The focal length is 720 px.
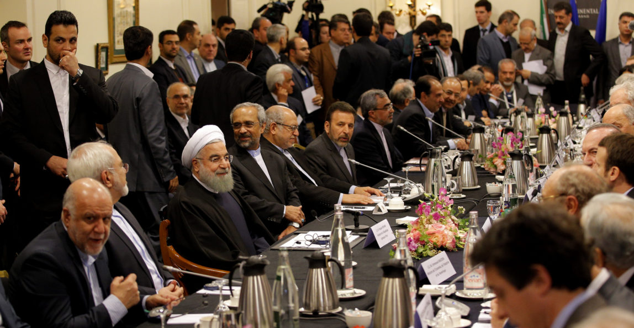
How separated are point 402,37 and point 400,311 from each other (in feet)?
26.4

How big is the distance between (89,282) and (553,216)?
180 centimetres

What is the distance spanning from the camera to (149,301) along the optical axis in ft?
8.99

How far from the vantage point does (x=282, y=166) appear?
4.68 m

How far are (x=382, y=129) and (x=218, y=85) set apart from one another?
1.46m

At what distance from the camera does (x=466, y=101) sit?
8586 millimetres

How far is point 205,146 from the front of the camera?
147 inches

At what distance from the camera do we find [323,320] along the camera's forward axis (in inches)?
89.8

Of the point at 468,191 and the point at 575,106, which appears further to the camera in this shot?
the point at 575,106

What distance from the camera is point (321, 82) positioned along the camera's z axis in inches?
328

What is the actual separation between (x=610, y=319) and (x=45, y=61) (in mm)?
3897

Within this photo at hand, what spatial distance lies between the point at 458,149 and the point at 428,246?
3.80 m

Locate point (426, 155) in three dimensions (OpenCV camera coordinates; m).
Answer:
(1.02, -0.07, 6.69)

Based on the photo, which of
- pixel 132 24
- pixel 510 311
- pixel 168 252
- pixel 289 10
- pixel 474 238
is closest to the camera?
pixel 510 311

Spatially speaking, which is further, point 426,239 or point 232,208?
point 232,208

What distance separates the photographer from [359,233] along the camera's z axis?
3.58 meters

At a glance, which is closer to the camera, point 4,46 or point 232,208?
point 232,208

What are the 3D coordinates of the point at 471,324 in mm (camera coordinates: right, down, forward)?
(484, 504, 2250)

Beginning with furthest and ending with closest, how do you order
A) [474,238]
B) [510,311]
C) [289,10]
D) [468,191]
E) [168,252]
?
[289,10] → [468,191] → [168,252] → [474,238] → [510,311]

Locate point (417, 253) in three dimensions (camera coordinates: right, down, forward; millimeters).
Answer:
(428, 382, 3053)

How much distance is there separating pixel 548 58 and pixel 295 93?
459 cm

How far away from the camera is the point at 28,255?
2.47 metres

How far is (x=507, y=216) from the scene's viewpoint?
4.84 feet
